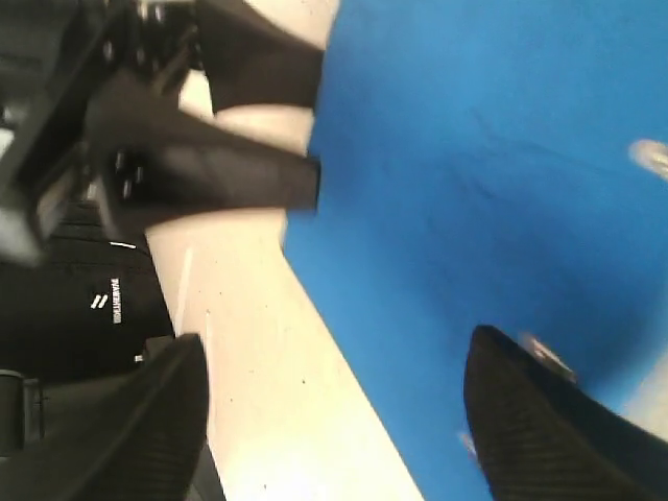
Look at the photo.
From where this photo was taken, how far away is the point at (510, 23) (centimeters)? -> From the lens, the point at (510, 23) is about 15.1 cm away.
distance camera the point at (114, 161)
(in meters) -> The point at (114, 161) lies at roughly 0.157 m from the camera.
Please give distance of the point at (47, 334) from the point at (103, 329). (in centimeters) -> The Euclidean distance from the point at (47, 334) to the point at (103, 329) measures 5.1 cm.
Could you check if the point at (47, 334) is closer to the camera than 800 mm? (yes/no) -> yes
